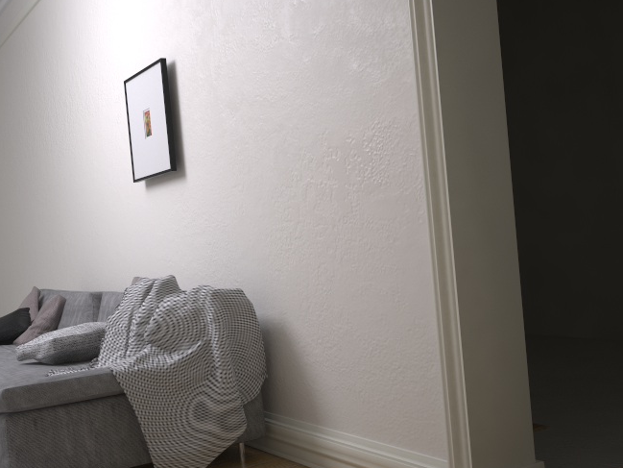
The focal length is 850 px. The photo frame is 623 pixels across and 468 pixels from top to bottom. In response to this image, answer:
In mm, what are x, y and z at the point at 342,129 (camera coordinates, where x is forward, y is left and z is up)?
(3110, -111, 380)

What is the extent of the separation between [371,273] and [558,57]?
4.18 meters

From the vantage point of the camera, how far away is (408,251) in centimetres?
283

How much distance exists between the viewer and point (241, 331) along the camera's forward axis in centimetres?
357

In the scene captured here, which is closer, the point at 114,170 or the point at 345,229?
the point at 345,229

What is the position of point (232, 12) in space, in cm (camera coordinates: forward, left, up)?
(377, 35, 97)

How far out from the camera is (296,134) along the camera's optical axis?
339 cm

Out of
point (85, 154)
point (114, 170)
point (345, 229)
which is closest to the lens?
point (345, 229)

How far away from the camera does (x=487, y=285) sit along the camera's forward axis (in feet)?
8.85

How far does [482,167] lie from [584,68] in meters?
4.06

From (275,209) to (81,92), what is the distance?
272 centimetres

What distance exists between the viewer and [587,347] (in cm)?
605

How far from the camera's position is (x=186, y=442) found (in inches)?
131

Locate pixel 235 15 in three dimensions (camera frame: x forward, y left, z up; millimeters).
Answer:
(3752, 333, 953)

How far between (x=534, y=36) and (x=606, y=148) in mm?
1124

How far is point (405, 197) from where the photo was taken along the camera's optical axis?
2.82 meters

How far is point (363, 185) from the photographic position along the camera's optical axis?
119 inches

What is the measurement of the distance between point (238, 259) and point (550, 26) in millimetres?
3848

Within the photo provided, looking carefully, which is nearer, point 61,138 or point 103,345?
point 103,345

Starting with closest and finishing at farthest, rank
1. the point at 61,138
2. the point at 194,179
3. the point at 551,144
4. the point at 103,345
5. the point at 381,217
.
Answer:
the point at 381,217
the point at 103,345
the point at 194,179
the point at 61,138
the point at 551,144

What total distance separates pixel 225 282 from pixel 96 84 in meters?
2.07

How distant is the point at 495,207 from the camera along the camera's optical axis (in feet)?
8.97

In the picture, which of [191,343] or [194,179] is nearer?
[191,343]
